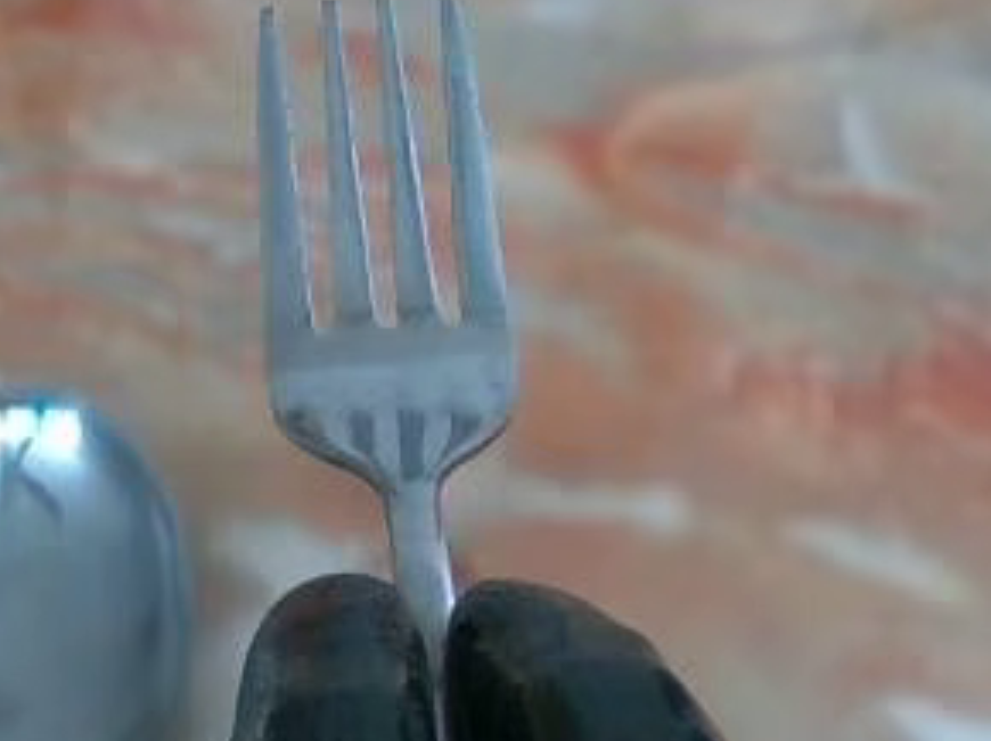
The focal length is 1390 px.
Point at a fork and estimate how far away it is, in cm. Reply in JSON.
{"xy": [398, 394], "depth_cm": 13.5}
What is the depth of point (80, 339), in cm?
19.9
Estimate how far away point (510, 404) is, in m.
0.132
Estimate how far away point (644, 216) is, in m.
0.226
